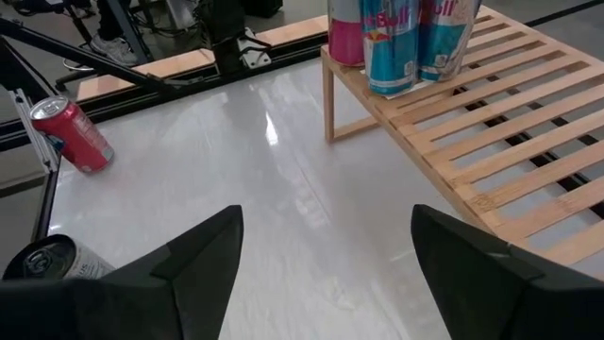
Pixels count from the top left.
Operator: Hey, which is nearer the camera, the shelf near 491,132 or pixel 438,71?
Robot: shelf near 491,132
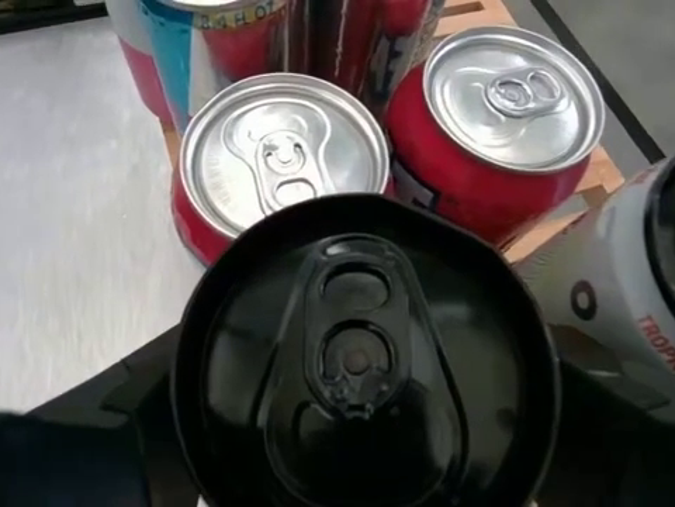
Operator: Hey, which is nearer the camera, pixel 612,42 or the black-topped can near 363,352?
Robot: black-topped can near 363,352
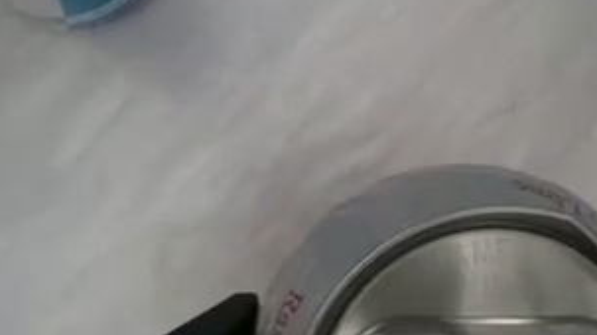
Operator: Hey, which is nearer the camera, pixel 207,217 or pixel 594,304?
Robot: pixel 594,304
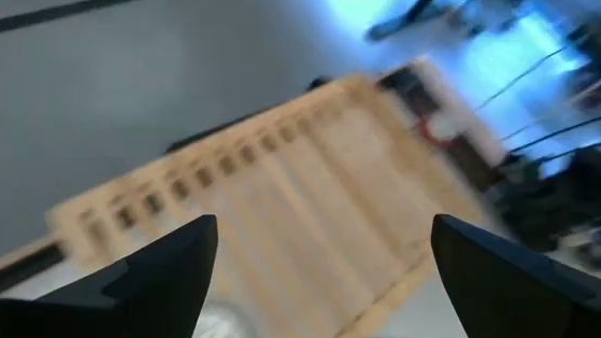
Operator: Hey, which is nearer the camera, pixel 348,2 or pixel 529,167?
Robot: pixel 529,167
